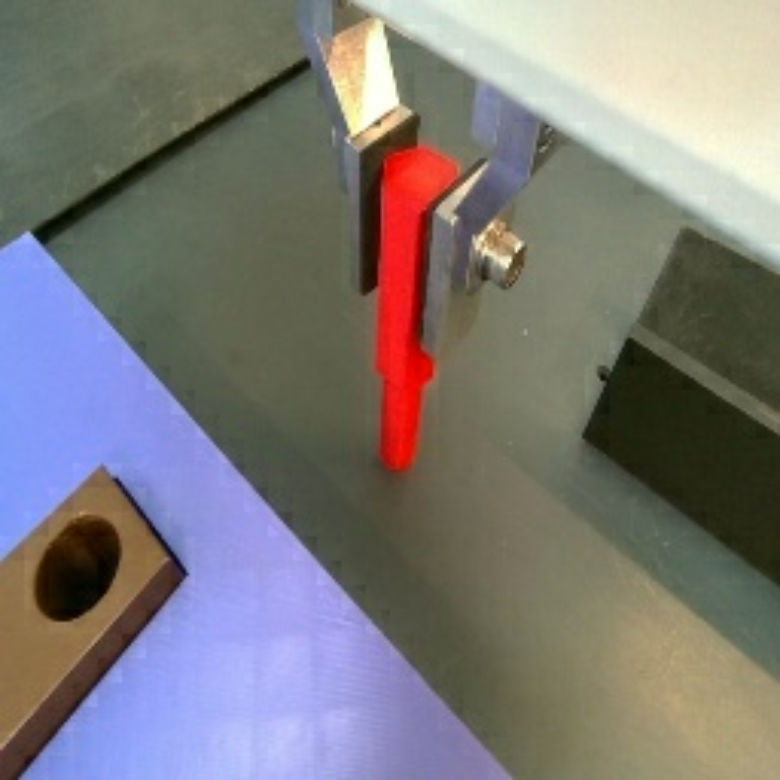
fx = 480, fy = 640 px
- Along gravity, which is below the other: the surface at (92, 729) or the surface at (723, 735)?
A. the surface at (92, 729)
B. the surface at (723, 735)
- B
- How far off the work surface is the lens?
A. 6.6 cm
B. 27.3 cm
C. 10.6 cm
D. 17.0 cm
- D
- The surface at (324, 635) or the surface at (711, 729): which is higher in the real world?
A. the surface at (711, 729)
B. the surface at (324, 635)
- B
